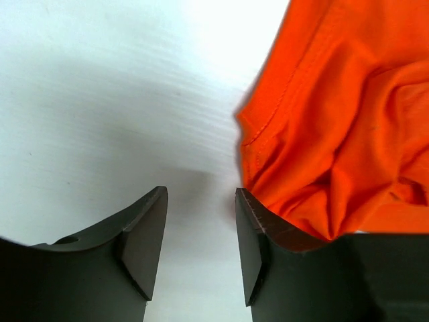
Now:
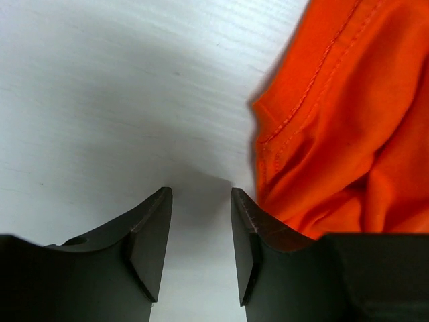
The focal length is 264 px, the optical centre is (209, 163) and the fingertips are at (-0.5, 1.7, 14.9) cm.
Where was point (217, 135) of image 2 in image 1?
[209, 142]
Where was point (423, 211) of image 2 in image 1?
[374, 197]
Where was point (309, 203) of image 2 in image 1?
[285, 194]
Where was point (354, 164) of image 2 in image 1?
[317, 161]
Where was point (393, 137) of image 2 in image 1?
[346, 139]
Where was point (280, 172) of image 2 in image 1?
[261, 170]
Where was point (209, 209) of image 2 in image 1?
[202, 205]
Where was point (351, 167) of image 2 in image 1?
[315, 163]
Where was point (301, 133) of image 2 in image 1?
[275, 137]
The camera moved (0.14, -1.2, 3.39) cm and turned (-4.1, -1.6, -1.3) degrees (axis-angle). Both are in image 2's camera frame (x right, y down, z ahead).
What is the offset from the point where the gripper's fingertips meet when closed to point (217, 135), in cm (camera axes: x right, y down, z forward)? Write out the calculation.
Same point in image 1: (209, 142)
Lens distortion: small, but there's too little parallax to triangulate reliably
Estimated depth ≈ 13.7 cm
Right of the camera = (x − centre x) × depth ÷ focal length = (217 − 209) × 13.7 ÷ 264 = 0.4 cm
Down from the camera = (y − centre y) × depth ÷ focal length = (135 − 163) × 13.7 ÷ 264 = -1.5 cm
From the fingertips = (right, down, depth) − fingertips = (0.4, -1.5, 13.7) − (-0.5, 1.7, 14.9) = (0.9, -3.2, -1.2) cm
Between the fingers? no
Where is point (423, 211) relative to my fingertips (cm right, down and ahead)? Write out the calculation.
Same point in image 1: (374, 197)
Lens distortion: small
Corrected for the turn = (374, 197) rotated by (4.1, 1.6, 1.3) degrees = (383, 182)
Shift in x = 383 − 423 = -40 px
Pixels from centre = 383 − 209 = 174 px
Depth = (focal length × move right − pixels from centre × move ahead) ÷ shift = (264 × 0.14 − 174 × 3.39) ÷ (-40) = (36.96 − 589.86) ÷ (-40) = -552.9 ÷ (-40) = 13.8 cm
Right of the camera = (x − centre x) × depth ÷ focal length = (423 − 209) × 13.8 ÷ 264 = 11.2 cm
Down from the camera = (y − centre y) × depth ÷ focal length = (211 − 163) × 13.8 ÷ 264 = 2.5 cm
From the fingertips = (right, down, depth) − fingertips = (11.2, 2.5, 13.8) − (-0.5, 1.7, 14.9) = (11.7, 0.8, -1.1) cm
Between the fingers? no
